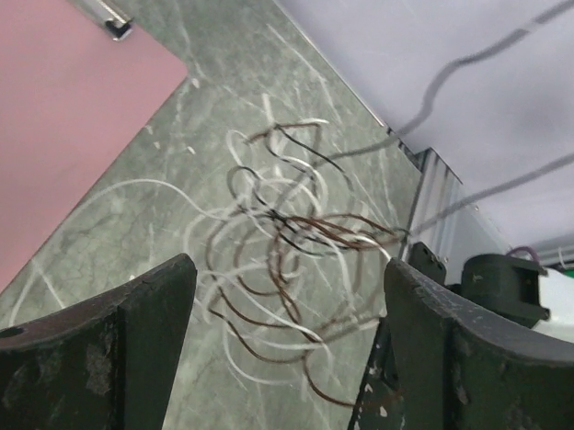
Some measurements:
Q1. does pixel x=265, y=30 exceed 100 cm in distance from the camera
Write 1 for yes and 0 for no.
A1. 0

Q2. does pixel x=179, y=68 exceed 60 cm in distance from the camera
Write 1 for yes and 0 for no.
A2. 0

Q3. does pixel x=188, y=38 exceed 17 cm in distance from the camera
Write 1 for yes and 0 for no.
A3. 1

